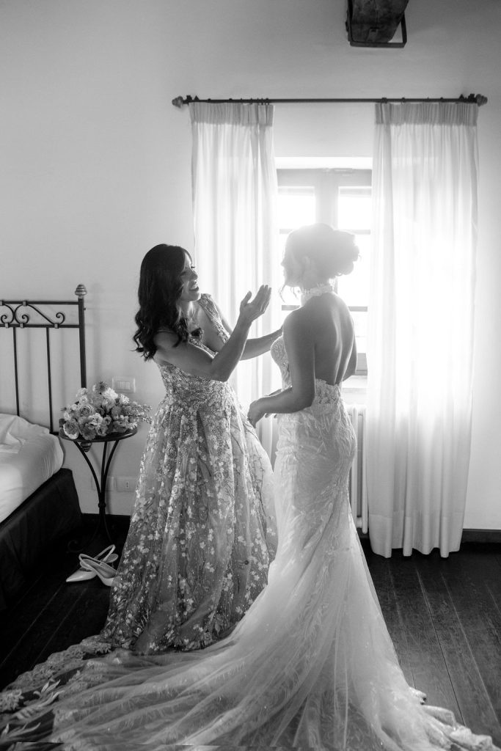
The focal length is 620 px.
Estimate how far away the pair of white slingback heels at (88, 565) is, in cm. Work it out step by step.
Edges: (66, 579), (114, 578)
Real size ≈ 25.8 cm
Apparent size = √((114 − 66)² + (579 − 578)²) = 48 px
Depth = focal length × real size ÷ apparent size = 620 × 25.8 ÷ 48 = 333.2 cm
